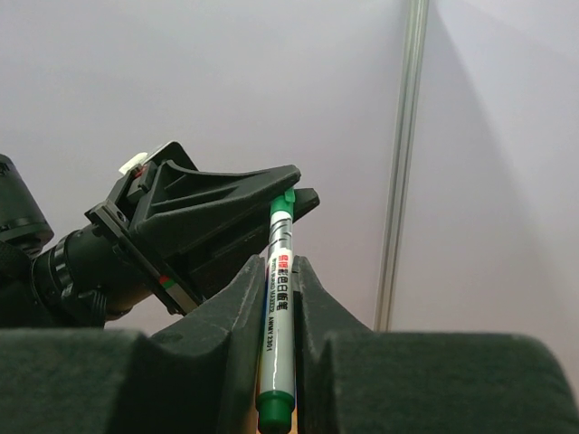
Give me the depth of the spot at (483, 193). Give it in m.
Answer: 0.745
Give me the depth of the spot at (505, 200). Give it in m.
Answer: 0.713
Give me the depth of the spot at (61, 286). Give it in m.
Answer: 0.215
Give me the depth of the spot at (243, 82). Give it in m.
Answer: 0.697
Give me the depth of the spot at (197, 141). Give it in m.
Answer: 0.683
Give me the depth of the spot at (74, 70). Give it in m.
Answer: 0.633
